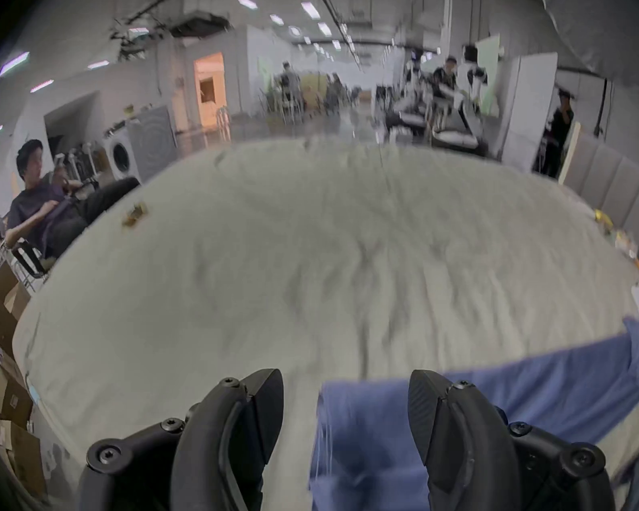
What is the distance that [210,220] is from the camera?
1.387 feet

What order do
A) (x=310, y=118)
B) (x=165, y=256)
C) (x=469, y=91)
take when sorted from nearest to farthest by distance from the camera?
(x=165, y=256) → (x=469, y=91) → (x=310, y=118)

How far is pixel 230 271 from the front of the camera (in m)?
0.309

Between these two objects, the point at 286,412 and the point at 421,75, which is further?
the point at 421,75

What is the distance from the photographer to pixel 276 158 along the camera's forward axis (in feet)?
2.338

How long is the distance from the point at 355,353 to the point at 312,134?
3979 millimetres

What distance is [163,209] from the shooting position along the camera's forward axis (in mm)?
494

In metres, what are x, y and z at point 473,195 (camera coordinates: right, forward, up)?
(0.392, 0.492, 0.163)

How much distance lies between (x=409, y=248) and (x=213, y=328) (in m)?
0.291

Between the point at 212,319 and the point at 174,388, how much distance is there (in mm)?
93

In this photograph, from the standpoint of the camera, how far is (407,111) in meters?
3.324

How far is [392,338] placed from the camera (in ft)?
0.718

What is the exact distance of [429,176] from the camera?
1.905 feet

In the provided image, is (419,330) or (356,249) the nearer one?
(419,330)

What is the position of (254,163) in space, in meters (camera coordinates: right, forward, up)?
(-0.211, 0.685, 0.292)

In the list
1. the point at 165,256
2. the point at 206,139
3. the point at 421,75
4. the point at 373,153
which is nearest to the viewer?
the point at 165,256

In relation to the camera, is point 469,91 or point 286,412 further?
point 469,91

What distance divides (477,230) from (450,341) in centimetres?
26.9

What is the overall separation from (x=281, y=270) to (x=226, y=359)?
13.8 cm

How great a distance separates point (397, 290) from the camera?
269 millimetres

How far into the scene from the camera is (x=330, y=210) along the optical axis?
1.392 feet

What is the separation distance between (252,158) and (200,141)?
4719mm

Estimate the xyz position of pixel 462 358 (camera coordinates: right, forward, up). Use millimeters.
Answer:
(147, 190, -106)
